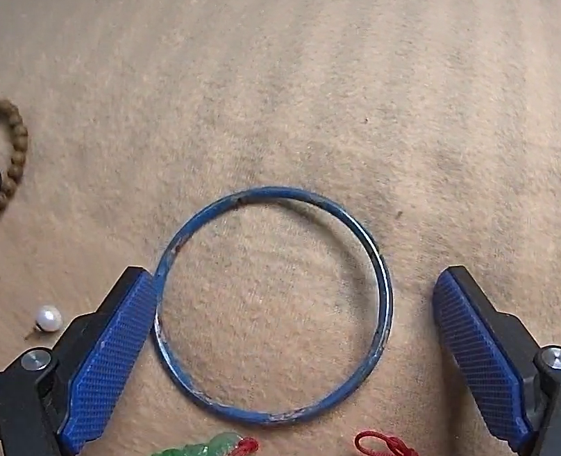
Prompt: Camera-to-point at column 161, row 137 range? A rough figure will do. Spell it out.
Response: six inches

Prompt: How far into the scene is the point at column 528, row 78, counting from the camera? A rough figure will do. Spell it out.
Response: five inches

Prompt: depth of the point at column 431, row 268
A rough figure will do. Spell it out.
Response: five inches

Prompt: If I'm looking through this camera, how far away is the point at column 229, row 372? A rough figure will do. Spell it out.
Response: four inches

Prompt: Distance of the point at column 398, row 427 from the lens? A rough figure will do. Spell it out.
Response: four inches

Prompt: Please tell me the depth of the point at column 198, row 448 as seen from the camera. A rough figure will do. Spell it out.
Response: four inches

